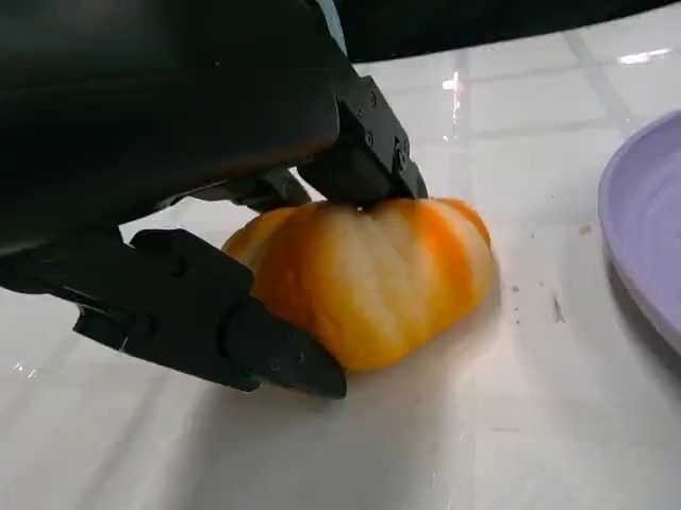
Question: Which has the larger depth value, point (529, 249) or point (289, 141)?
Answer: Point (529, 249)

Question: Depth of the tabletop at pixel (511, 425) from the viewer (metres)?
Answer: About 0.12 meters

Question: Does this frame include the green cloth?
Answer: Nope

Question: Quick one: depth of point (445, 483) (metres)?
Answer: About 0.12 meters

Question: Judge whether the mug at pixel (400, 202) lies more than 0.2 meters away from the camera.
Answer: Mug not visible

